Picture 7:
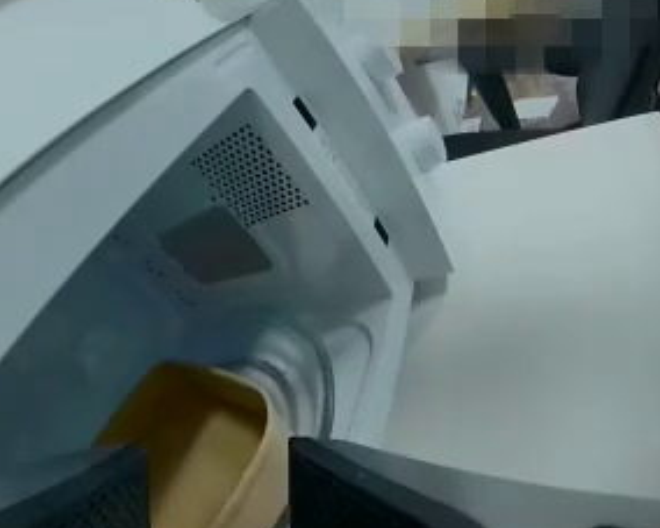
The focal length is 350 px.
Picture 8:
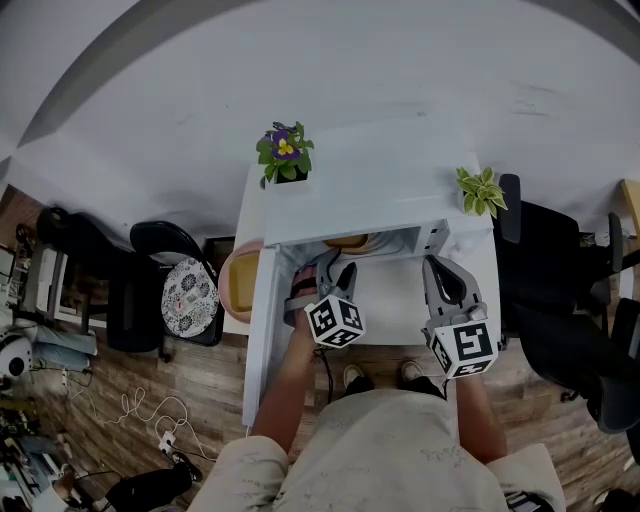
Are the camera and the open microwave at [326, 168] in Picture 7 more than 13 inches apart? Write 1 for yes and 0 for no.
0
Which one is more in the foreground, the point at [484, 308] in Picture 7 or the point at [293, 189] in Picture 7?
point at [293, 189] in Picture 7
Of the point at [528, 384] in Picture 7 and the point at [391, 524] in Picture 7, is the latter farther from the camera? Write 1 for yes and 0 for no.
0
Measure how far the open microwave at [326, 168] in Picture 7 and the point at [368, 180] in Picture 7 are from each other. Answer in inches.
1.7
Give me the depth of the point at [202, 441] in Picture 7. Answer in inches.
9.0
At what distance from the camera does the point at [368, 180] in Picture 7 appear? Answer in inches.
9.7
